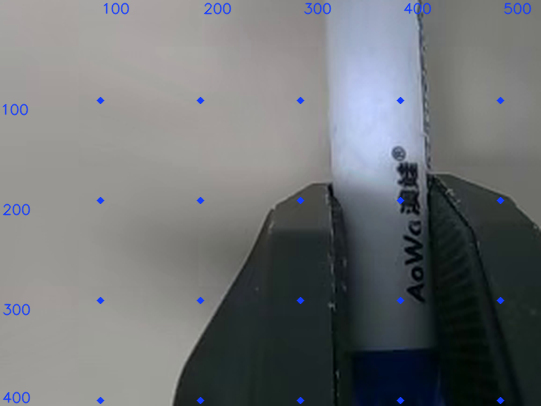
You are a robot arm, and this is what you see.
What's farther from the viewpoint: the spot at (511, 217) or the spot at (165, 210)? The spot at (165, 210) is further away.
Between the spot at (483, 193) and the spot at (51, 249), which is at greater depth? Looks like the spot at (51, 249).
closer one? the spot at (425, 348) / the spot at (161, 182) Going with the spot at (425, 348).
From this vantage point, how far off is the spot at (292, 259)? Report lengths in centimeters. That's 7.4 cm.
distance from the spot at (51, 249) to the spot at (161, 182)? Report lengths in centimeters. About 2.2 cm apart.
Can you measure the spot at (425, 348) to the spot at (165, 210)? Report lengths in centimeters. About 5.3 cm apart.
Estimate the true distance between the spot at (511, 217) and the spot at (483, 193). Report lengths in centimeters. The distance is about 0.8 cm.
